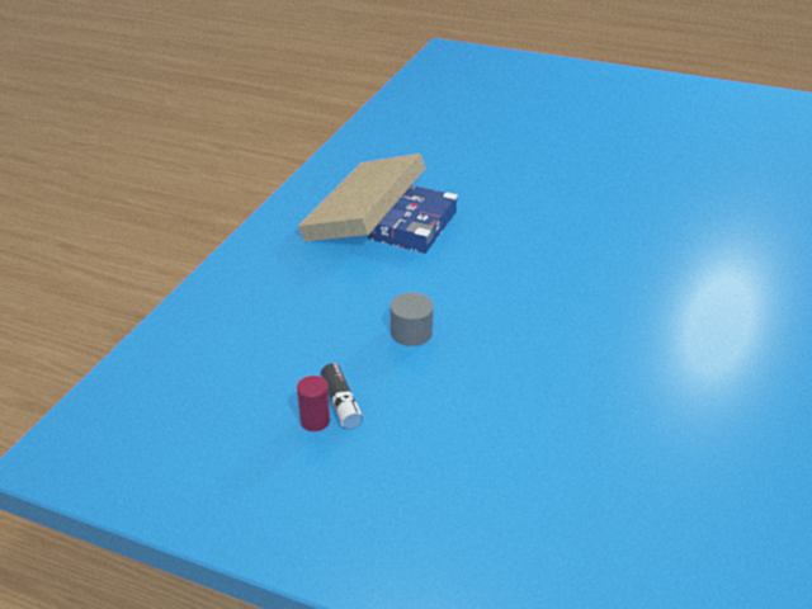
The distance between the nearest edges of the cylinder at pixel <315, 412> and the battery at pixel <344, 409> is 5mm.
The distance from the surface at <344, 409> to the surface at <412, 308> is 127mm.
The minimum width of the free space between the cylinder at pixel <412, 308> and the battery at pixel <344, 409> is 67mm.
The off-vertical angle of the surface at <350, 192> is 69 degrees.
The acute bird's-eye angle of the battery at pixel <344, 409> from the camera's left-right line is 70 degrees.
